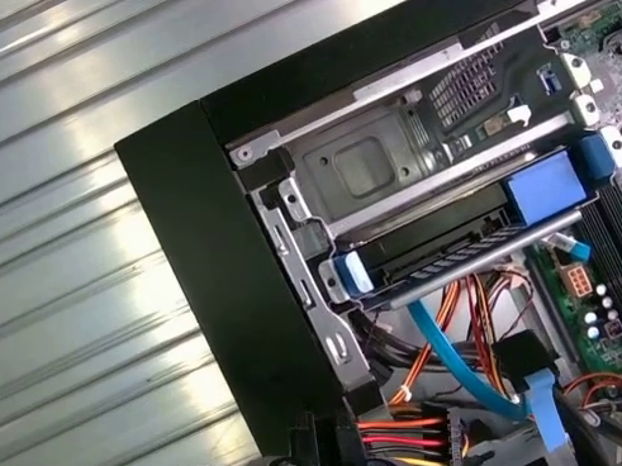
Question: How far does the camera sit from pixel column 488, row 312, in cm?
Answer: About 29 centimeters

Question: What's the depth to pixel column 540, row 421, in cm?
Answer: About 16 centimeters

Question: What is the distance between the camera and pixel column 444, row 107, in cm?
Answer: About 32 centimeters

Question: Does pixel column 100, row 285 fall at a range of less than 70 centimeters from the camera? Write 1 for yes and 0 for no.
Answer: 1

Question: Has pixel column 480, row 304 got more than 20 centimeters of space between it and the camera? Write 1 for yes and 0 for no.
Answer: 1

